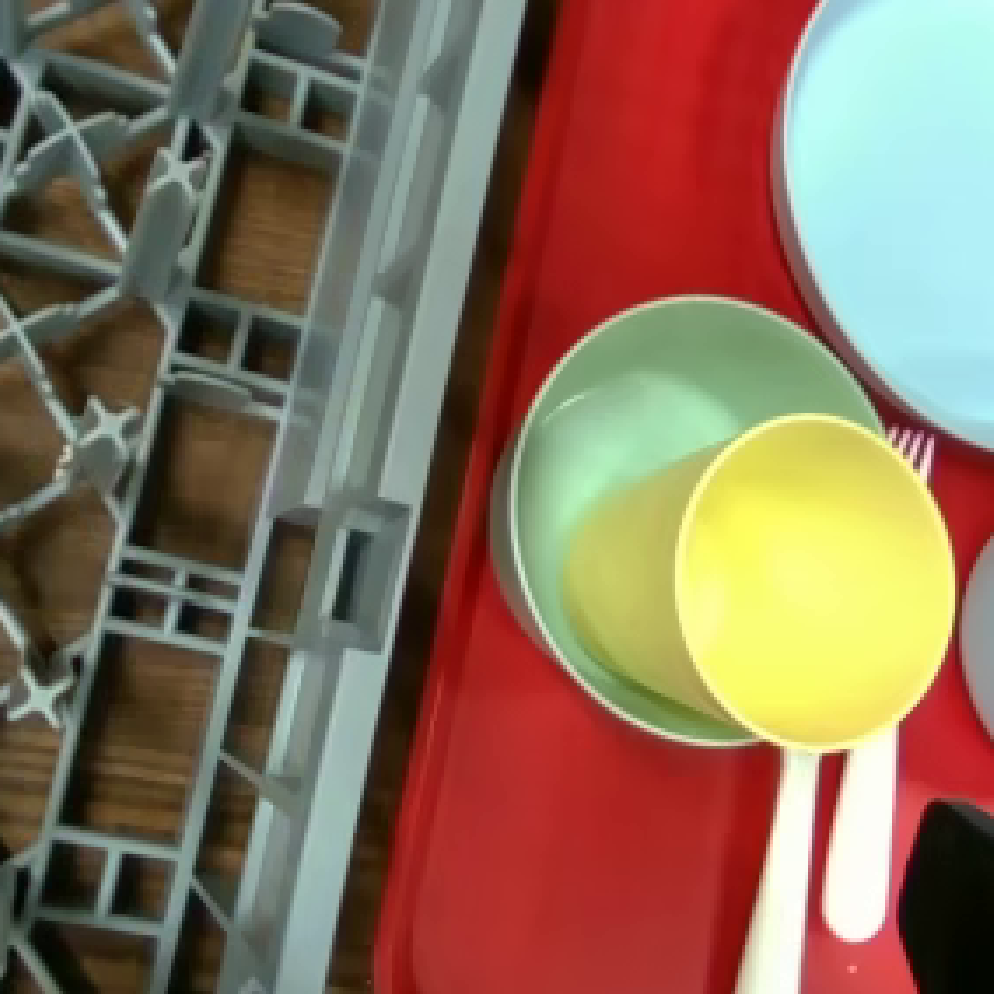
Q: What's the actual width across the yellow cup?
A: 8.4cm
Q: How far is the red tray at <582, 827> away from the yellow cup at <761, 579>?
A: 8.9cm
